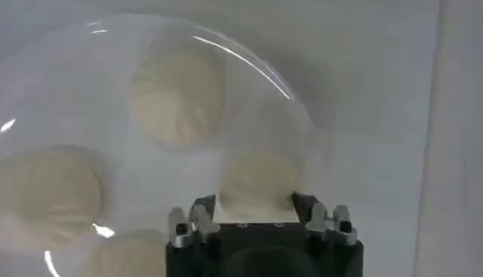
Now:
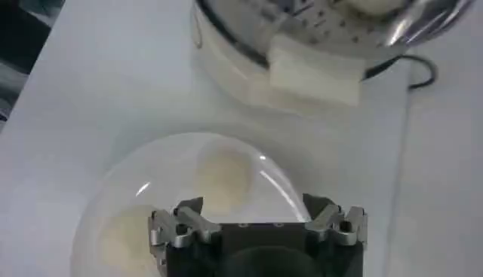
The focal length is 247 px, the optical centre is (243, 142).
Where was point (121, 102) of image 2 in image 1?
out of view
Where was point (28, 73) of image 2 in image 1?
out of view
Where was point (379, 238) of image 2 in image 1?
[416, 158]
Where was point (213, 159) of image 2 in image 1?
[160, 60]
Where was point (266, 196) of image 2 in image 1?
[252, 112]
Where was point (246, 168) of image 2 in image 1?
[216, 70]
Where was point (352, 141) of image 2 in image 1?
[371, 23]
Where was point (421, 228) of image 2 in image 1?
[470, 138]
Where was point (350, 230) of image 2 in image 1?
on the gripper
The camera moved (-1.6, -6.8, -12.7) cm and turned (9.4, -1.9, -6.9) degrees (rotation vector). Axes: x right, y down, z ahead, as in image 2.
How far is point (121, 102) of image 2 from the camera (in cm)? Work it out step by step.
In image 1: out of view, so can't triangulate
Estimated depth: about 36.3 cm
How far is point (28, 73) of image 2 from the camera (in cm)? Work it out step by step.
In image 1: out of view, so can't triangulate
Estimated depth: about 75.7 cm
